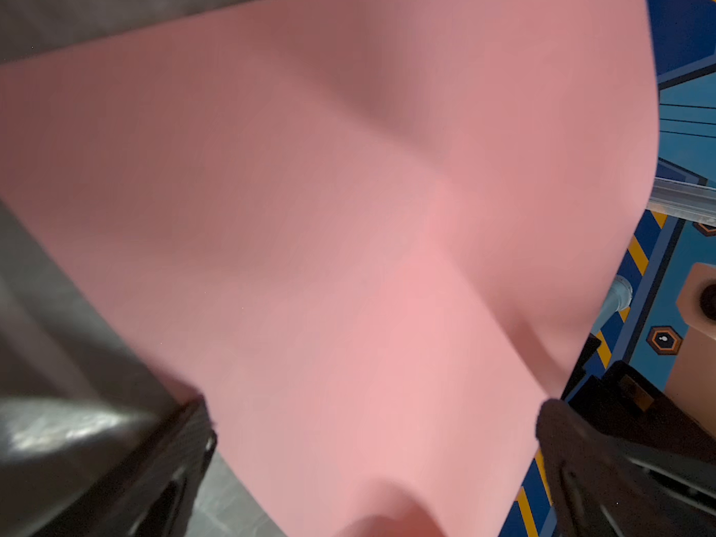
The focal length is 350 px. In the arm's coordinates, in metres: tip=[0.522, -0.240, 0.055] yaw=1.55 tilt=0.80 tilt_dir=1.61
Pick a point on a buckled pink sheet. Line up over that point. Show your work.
Buckled pink sheet: at (346, 213)
Spot straight below the gripper: (313, 361)
Gap right in the picture ~ 0.015 m
Gap up in the picture ~ 0.044 m
Picture right, in the arm's axes = (cos(yaw), sin(yaw)) = (cos(1.55), sin(1.55)) = (0.021, 1.000)
Picture up, in the arm's axes = (-sin(yaw), cos(yaw)) = (-1.000, 0.021)
Move = gap right * picture right + gap up * picture up = 0.015 * (0.021, 1.000) + 0.044 * (-1.000, 0.021) = (-0.044, 0.016) m
Goal = tip + move = (0.522, -0.240) + (-0.044, 0.016) = (0.478, -0.224) m
Length of the move = sqrt((-0.044)**2 + 0.016**2) = 0.047 m
Lined up already (within 0.02 m)? 0.047 >= 0.02, so no
